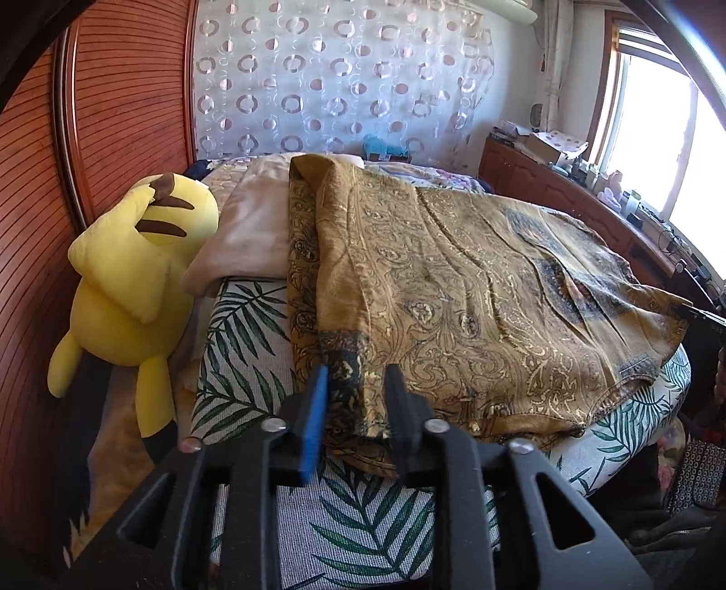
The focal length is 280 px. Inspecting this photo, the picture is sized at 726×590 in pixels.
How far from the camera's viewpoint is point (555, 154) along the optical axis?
1286mm

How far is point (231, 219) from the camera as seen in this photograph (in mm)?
235

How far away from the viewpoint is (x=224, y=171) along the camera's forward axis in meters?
0.931

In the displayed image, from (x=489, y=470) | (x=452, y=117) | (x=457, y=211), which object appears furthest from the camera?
(x=452, y=117)

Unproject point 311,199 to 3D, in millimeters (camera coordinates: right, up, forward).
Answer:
(-45, 107, 266)

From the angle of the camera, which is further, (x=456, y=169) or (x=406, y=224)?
(x=456, y=169)

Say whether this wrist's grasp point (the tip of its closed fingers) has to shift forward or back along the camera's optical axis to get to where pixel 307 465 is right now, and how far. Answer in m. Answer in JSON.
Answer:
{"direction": "back", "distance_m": 0.064}

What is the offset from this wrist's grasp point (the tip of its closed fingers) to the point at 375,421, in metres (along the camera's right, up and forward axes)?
(0.009, -0.017, -0.012)

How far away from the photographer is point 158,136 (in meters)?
0.595

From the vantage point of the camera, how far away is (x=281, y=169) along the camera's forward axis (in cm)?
31.2

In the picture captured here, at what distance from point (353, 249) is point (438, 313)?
7.5 centimetres

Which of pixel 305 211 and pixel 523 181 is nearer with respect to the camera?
pixel 305 211

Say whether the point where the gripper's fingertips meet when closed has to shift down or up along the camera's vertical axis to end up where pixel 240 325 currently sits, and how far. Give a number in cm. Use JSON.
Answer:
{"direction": "up", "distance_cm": 2.2}

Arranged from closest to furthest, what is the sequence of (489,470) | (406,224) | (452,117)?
(489,470) → (406,224) → (452,117)

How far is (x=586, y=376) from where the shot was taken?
157mm

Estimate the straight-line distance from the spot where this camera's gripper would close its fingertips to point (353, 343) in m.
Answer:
0.018

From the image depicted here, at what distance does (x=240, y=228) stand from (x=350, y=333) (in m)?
0.153

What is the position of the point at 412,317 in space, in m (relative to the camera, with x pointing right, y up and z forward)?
(0.035, -0.007, 0.174)

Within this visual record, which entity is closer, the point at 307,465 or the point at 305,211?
the point at 307,465

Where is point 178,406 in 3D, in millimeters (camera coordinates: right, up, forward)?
(-269, -153, 344)

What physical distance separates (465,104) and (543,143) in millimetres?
656

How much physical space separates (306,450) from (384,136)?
7.048ft

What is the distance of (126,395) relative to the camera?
30.5cm

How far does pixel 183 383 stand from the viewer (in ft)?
1.222

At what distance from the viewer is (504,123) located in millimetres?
1641

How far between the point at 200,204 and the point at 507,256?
0.490 m

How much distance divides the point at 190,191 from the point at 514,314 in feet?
1.722
